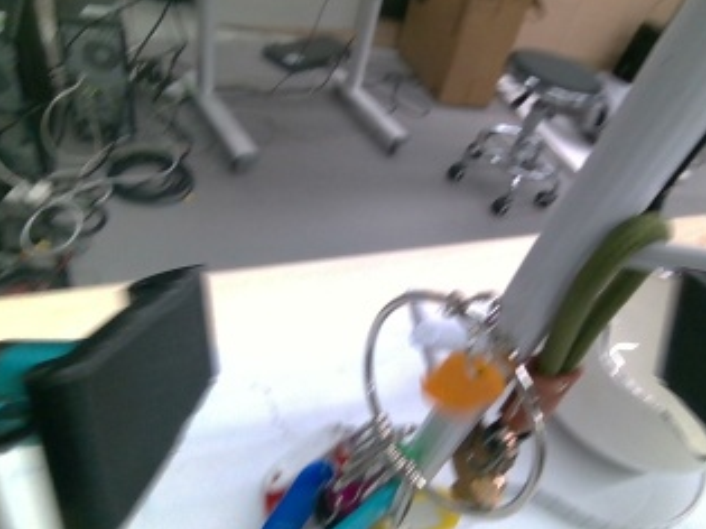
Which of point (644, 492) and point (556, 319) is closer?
point (556, 319)

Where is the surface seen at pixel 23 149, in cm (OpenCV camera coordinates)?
(-80.7, -28.4, 124.0)

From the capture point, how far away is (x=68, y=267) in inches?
44.44

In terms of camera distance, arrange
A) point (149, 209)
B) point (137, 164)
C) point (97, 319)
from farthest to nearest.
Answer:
point (137, 164) > point (149, 209) > point (97, 319)

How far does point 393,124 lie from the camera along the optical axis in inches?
70.40

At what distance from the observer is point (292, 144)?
167.9cm

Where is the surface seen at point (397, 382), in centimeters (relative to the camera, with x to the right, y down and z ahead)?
(2.9, 7.5, 31.0)

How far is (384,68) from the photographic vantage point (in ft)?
7.610

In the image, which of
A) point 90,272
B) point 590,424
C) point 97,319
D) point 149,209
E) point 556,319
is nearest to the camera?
point 556,319

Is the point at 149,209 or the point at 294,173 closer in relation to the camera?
the point at 149,209

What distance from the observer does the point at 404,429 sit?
0.911ft

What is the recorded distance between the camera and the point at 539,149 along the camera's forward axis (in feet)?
5.711

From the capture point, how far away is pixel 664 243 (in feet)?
0.390

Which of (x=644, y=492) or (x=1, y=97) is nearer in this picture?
(x=644, y=492)

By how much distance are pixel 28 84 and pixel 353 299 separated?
4.002ft

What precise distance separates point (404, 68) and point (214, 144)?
120.7cm

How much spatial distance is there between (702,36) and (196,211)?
134.8cm

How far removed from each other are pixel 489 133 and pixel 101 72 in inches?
50.91

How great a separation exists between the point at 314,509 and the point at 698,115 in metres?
0.212

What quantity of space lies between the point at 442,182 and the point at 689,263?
165.8 cm

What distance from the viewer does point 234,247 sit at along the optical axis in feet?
4.214

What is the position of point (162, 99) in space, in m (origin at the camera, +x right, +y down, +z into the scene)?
(-0.642, -0.558, 1.679)

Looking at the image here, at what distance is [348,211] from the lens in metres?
1.492
